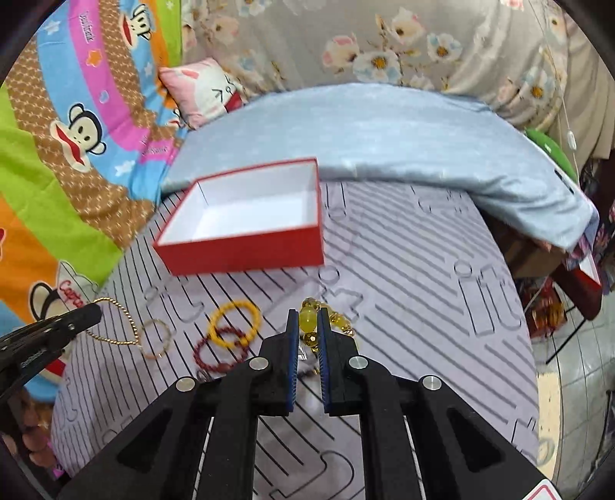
- deeper object, point column 159, row 222 vs point column 298, row 277: Point column 159, row 222.
- point column 150, row 115 z distance from camera: 22.8 inches.
- measured depth of point column 137, row 350: 9.4 inches.
- point column 239, row 201 behind point column 269, row 412 (depth): 14.3 inches.
